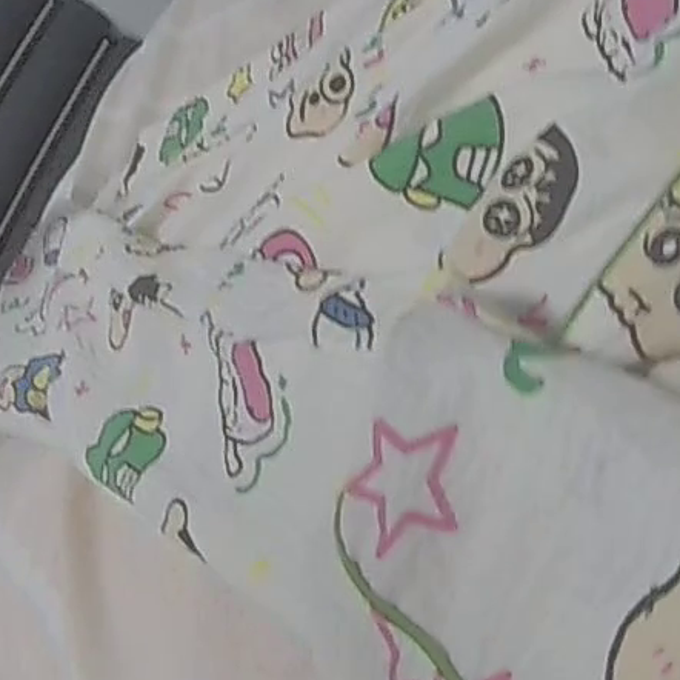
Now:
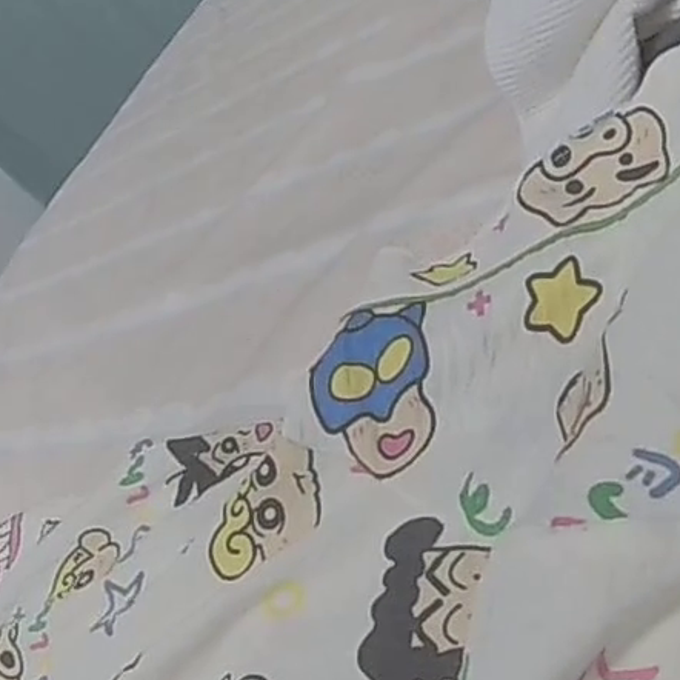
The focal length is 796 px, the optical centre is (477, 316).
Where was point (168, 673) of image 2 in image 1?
[534, 11]
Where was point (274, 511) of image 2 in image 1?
out of view
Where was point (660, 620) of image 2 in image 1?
out of view
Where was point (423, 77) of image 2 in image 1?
out of view
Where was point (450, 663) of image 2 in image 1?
out of view
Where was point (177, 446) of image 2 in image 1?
out of view
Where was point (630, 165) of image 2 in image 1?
out of view
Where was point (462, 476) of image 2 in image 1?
out of view
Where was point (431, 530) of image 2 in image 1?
out of view
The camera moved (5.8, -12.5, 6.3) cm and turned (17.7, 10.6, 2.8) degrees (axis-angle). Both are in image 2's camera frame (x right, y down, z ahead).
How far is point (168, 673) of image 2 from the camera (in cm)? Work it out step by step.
Match in image 1: (534, 11)
Lens distortion: too large to triangulate
Estimated depth ≈ 21.8 cm
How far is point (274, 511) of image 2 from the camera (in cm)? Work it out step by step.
Match in image 1: out of view, so can't triangulate
Estimated depth ≈ 23.3 cm
